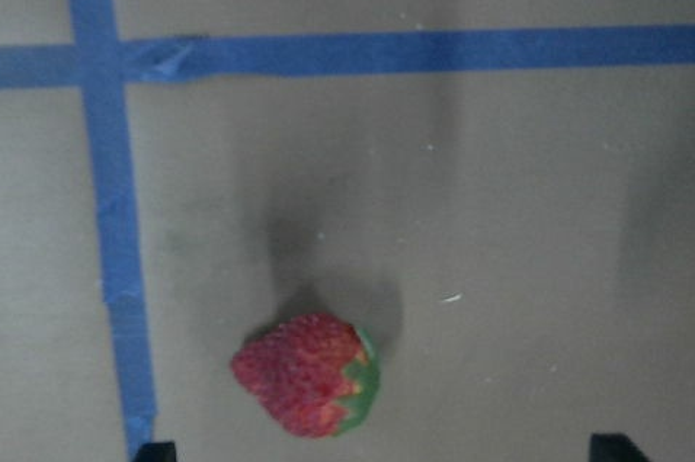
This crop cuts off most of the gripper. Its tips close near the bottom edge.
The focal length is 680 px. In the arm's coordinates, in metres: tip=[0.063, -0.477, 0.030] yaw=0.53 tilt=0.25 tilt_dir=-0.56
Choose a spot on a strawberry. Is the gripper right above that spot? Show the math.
Strawberry: at (307, 369)
Where the gripper would land: (370, 422)
Offset right in the image ≈ -0.015 m
Offset up in the image ≈ 0.016 m
Image right, in the arm's axes = (cos(yaw), sin(yaw)) = (cos(0.53), sin(0.53)) = (0.863, 0.506)
Image up, in the arm's axes = (-sin(yaw), cos(yaw)) = (-0.506, 0.863)
Move = offset right × image right + offset up × image up = -0.015 × (0.863, 0.506) + 0.016 × (-0.506, 0.863) = (-0.021, 0.006) m
New position = tip + move = (0.063, -0.477) + (-0.021, 0.006) = (0.042, -0.471) m
Length of the move = √((-0.021)² + 0.006²) = 0.022 m
Lined up (within 0.02 m)? 0.022 ≥ 0.02, so no
